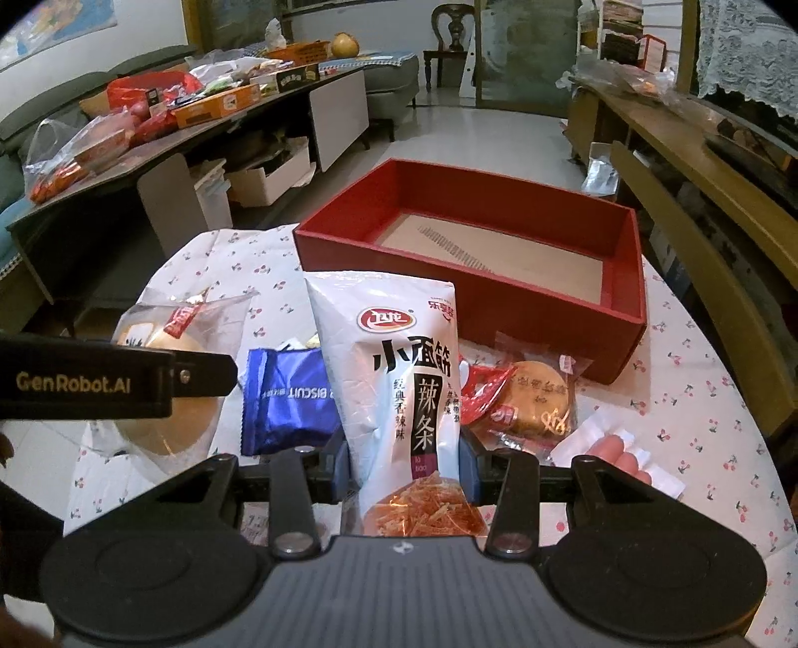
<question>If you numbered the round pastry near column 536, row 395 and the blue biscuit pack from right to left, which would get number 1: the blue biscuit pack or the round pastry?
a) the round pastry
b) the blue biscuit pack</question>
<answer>a</answer>
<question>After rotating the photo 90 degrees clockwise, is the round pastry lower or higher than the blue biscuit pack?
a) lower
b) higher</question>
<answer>a</answer>
